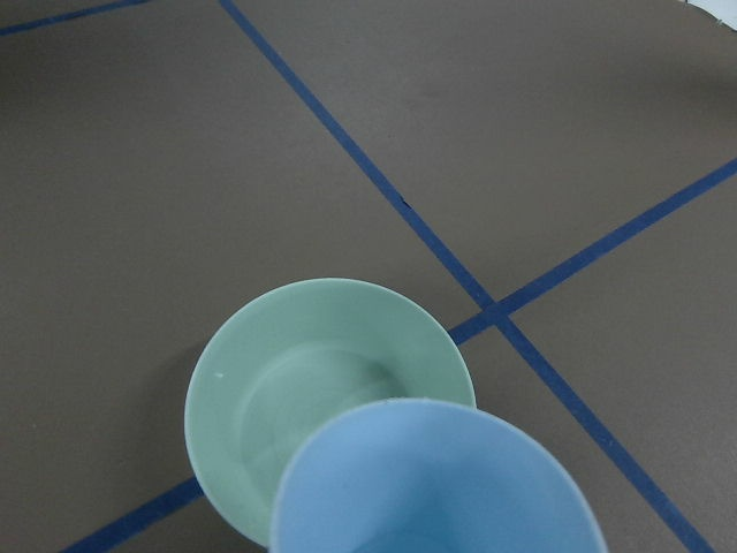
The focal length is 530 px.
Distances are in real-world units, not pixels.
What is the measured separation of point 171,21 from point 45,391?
1.087 ft

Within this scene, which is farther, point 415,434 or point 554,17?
point 554,17

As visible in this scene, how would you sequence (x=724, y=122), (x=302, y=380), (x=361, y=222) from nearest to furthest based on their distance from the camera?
(x=302, y=380)
(x=361, y=222)
(x=724, y=122)

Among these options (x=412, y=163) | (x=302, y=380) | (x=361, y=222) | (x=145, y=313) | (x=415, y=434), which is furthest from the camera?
(x=412, y=163)

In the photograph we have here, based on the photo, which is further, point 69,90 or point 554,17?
point 554,17

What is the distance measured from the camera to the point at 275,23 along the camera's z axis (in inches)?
18.06

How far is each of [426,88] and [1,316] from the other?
0.327 metres

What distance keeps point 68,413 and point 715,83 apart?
0.537 m

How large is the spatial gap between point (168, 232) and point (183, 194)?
3.1 centimetres

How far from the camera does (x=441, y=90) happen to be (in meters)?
0.421

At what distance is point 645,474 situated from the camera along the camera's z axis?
259 mm

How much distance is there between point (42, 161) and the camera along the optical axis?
1.137ft

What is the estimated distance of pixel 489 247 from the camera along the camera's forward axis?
0.333 meters

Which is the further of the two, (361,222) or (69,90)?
(69,90)

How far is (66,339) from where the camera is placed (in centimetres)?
27.7

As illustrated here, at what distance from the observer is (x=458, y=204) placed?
0.352m

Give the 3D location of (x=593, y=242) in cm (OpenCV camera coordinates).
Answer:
(14.4, -2.1, 34.1)

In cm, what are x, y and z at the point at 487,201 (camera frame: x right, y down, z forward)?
(8.0, -4.9, 35.5)

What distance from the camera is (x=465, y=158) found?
37.7 centimetres

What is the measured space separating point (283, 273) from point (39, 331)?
13.1 cm

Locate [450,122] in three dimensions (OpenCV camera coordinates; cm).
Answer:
(6.2, -11.4, 39.9)

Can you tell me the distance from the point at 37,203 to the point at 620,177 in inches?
15.25

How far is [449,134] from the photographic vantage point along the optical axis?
15.42 inches
